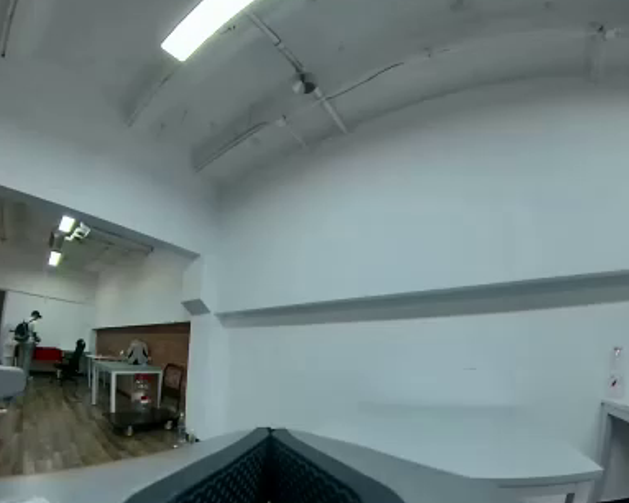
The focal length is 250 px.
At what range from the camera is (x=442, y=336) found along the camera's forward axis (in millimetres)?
1411

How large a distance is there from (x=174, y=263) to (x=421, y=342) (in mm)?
3228

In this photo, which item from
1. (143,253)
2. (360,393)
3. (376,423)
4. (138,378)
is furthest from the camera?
(143,253)

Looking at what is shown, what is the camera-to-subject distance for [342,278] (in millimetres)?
1743

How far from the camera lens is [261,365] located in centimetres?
200.0

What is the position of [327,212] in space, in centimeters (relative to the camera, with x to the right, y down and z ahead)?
(10.4, -30.5, 199.9)

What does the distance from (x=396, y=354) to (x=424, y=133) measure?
1.573 m

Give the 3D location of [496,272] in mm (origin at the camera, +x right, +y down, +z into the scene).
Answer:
(1023, 69, 1270)

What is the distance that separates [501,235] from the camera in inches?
51.95

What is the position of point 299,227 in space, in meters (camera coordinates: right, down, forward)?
(-0.121, -0.201, 2.103)

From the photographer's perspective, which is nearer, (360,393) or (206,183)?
(360,393)

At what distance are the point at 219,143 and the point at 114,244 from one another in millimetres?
3333

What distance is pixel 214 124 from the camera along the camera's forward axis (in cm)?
229.2

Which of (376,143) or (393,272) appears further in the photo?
(376,143)

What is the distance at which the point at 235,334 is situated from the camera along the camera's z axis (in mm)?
2293

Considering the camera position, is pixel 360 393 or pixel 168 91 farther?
pixel 168 91

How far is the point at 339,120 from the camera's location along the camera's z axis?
80.64 inches

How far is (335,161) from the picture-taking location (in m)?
2.133

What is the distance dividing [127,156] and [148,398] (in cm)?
277.5

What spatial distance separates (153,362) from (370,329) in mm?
3346

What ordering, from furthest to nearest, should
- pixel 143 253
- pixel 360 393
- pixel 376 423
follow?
pixel 143 253 → pixel 360 393 → pixel 376 423

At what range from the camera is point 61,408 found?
1929 millimetres

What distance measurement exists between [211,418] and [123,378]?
290.5 centimetres
